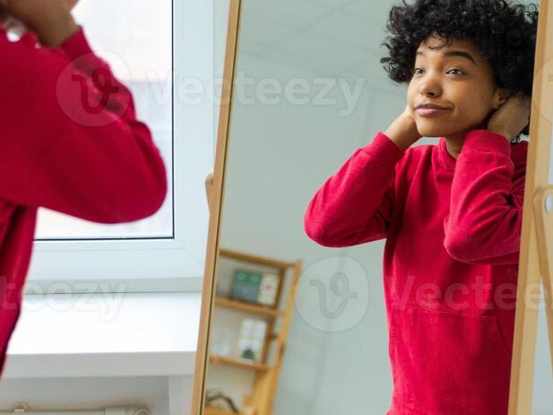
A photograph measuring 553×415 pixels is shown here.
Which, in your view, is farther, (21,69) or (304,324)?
(304,324)

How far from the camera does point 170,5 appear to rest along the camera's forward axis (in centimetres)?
217

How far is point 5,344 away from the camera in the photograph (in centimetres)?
120

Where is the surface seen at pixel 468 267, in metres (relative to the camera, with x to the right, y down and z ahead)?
(0.23, 0.07, 1.40)

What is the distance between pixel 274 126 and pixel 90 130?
45 centimetres

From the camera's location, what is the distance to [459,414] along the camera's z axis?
1.40m

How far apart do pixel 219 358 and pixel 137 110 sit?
0.77 m

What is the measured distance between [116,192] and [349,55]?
17.8 inches

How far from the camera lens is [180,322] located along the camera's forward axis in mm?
2002

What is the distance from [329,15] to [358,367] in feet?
1.46

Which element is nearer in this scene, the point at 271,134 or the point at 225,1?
the point at 271,134

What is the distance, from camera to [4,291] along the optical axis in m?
1.14

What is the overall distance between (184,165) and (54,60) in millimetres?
1088

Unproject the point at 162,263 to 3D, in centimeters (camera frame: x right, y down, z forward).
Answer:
(-21, 10, 220)

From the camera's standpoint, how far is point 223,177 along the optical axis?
1.54 metres

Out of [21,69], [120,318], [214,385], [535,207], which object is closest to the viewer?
[21,69]

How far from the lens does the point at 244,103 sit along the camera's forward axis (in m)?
1.51

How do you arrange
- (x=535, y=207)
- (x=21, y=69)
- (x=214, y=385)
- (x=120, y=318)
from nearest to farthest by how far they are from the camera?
1. (x=21, y=69)
2. (x=535, y=207)
3. (x=214, y=385)
4. (x=120, y=318)

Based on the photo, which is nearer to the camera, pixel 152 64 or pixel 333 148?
pixel 333 148

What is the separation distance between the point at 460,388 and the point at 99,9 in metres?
1.11

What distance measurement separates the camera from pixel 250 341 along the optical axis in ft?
5.02

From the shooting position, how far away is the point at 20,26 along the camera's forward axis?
118 cm

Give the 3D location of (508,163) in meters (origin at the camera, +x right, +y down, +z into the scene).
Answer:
(0.28, -0.05, 1.37)
